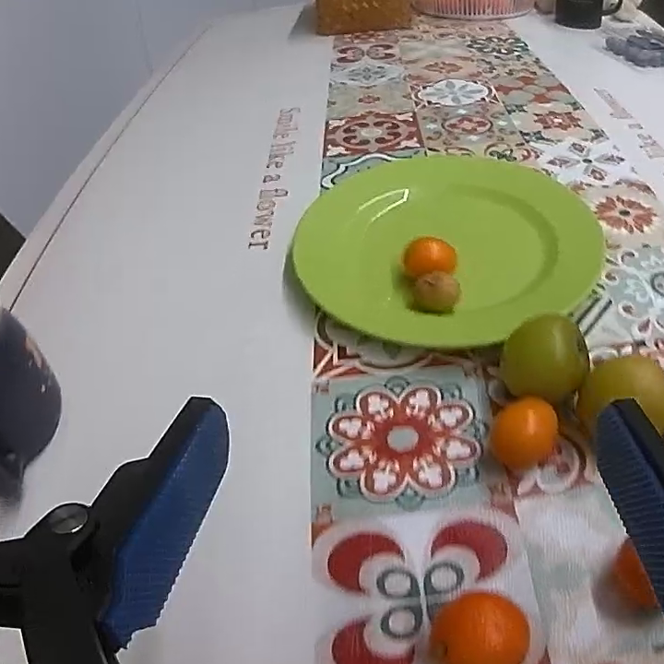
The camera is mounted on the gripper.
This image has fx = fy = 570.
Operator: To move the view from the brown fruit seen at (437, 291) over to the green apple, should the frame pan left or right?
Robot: Right
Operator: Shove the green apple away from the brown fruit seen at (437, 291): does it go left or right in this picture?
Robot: Right
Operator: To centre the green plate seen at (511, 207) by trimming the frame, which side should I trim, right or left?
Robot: Left
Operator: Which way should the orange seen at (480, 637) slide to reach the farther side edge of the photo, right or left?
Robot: Left
